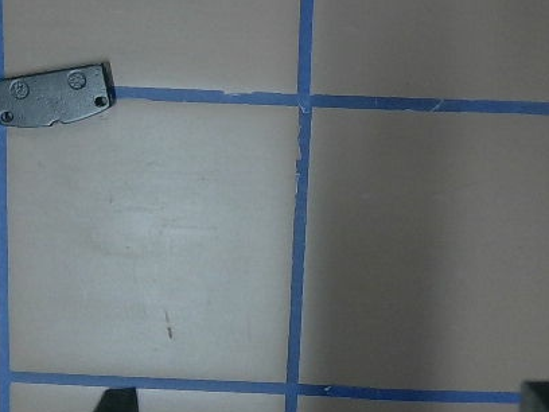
| point [15, 232] depth from viewpoint | 50.9 centimetres |
| point [386, 171] camera distance | 49.3 centimetres |
| point [534, 365] camera distance | 52.1 centimetres |
| point [202, 76] camera depth | 48.2 centimetres |
| direct distance point [15, 232]–point [485, 323] | 39.0 centimetres |
